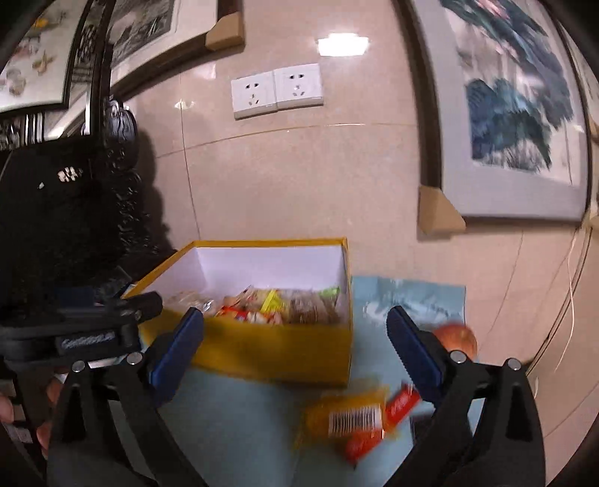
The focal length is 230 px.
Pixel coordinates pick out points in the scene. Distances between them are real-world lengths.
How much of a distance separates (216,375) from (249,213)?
313 mm

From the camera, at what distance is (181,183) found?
0.460 meters

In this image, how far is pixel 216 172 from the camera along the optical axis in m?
0.439

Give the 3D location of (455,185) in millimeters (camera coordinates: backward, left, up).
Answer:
(-335, -287, 108)

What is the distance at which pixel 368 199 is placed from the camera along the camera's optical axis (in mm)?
413

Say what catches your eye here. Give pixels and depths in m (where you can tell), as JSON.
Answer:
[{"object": "barcode", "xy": [347, 416], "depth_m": 0.175}, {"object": "framed painting", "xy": [516, 112]}, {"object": "apple", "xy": [456, 337], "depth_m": 0.211}]

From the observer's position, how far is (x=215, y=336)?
0.240 m

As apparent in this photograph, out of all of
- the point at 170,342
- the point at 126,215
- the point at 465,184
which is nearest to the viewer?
the point at 170,342

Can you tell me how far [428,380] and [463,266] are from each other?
0.492 meters

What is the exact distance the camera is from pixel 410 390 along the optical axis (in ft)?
0.717

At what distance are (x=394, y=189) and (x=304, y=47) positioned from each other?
327 mm

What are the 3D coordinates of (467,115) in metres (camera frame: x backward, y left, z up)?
(-0.281, -0.309, 0.236)

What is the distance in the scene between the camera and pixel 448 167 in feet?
1.068

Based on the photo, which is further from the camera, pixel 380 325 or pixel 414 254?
pixel 414 254

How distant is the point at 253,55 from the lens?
1.088 ft

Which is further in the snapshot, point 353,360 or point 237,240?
point 237,240

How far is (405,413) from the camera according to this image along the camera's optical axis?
0.190 m

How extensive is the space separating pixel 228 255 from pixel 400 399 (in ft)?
1.322
